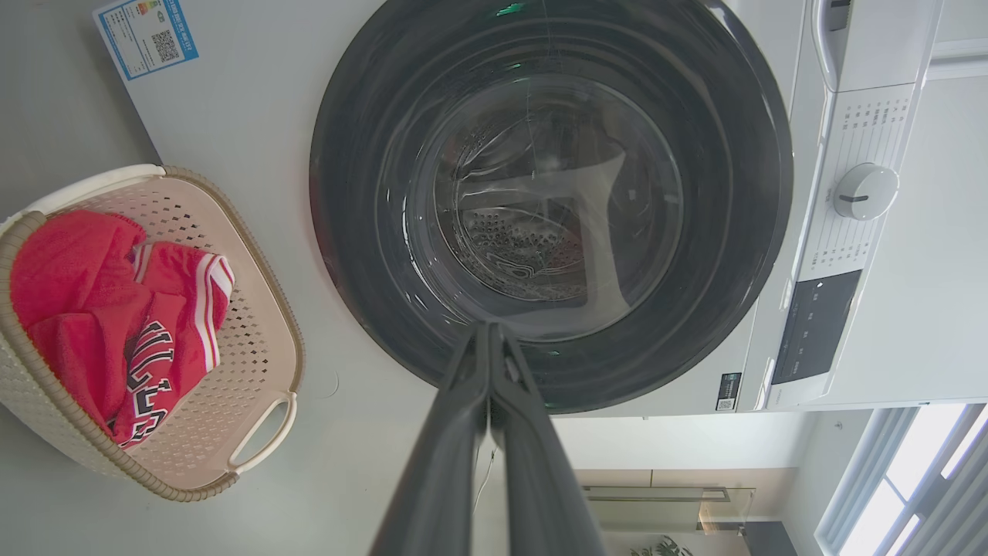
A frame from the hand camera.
how wide the white dial is?
1) 7.9 centimetres
2) 5.6 centimetres
2

What depth does the camera see the basket at?
1) 11.1 centimetres
2) 16.0 centimetres
3) 33.5 centimetres
4) 23.2 centimetres
3

What is the depth value of the white dial?
1) 34.1 centimetres
2) 23.7 centimetres
1

